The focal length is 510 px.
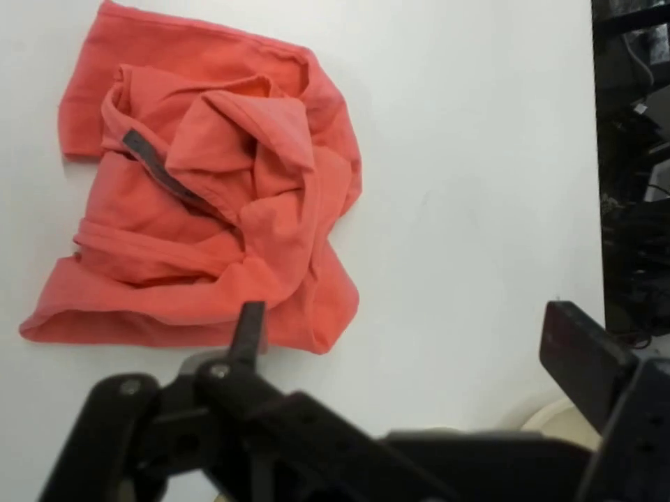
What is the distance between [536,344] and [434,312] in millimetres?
123

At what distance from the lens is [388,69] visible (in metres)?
0.413

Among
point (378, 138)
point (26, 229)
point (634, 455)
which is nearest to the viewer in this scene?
point (634, 455)

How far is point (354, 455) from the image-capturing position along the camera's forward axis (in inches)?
3.27

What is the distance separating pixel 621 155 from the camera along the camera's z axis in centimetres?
123.7

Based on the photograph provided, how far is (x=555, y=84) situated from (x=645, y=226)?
64.5cm

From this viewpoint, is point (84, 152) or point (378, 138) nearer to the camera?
point (84, 152)

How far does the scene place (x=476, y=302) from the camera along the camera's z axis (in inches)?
19.33

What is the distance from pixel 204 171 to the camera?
29.5cm

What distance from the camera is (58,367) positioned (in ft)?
1.296

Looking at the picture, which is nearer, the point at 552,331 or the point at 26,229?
the point at 552,331

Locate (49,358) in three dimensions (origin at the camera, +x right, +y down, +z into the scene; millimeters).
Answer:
(-226, 85, 392)

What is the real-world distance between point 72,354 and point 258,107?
0.253 meters

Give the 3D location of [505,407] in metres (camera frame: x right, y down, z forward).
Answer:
(0.173, 0.159, 0.532)

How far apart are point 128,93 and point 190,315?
0.520 ft

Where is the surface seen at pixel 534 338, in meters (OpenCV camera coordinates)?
(0.197, 0.087, 0.522)

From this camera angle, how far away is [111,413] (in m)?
0.097

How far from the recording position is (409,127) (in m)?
0.429

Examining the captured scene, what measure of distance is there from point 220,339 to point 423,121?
0.794ft

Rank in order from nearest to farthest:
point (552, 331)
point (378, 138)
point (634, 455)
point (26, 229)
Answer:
point (634, 455), point (552, 331), point (26, 229), point (378, 138)

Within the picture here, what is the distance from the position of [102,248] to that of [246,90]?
14.8cm

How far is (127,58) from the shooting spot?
1.096 feet

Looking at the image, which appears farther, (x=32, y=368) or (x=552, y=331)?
(x=32, y=368)
